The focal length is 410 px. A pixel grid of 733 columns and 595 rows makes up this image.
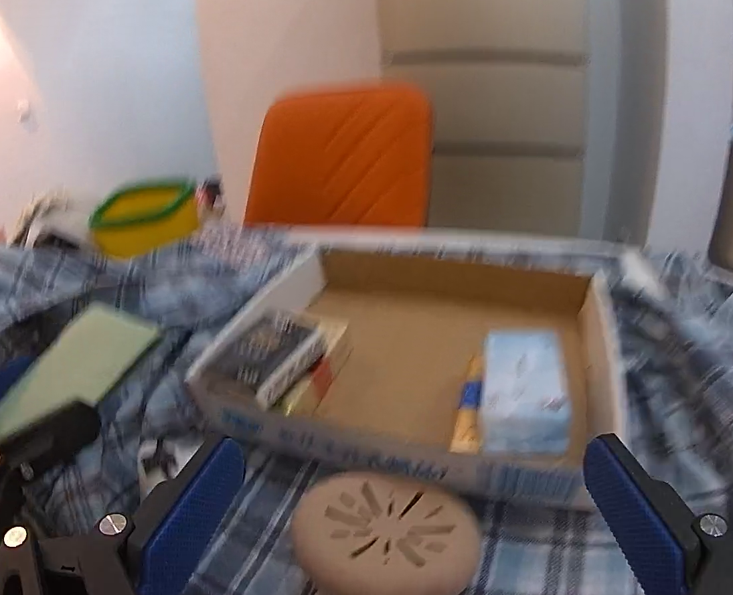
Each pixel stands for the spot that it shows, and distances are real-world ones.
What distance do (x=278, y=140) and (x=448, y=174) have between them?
54.3 centimetres

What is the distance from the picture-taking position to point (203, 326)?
1.096 feet

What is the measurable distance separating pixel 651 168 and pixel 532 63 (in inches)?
19.28

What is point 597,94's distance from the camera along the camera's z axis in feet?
3.96

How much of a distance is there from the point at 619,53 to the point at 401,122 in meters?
1.25

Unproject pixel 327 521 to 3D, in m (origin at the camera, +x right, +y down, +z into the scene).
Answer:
(-0.018, 0.090, 0.149)

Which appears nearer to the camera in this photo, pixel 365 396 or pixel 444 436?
pixel 444 436

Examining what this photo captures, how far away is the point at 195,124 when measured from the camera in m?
2.97

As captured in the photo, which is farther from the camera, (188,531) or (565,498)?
(565,498)

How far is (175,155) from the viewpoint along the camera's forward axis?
2900 mm

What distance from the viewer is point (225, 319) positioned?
13.72 inches

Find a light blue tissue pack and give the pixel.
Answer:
[525,395]

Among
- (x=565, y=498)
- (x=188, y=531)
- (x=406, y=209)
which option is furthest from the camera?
(x=406, y=209)

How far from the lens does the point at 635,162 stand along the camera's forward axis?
1.07 metres

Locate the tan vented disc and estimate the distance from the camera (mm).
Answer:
(385,542), 144 mm

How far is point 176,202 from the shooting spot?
0.43m

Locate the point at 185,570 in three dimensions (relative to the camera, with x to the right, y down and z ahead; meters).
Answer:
(-0.042, 0.058, 0.069)

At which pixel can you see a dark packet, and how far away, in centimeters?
(281, 348), 23.4 centimeters

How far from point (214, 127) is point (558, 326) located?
179.6 cm

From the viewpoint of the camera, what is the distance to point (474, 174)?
3.310 feet
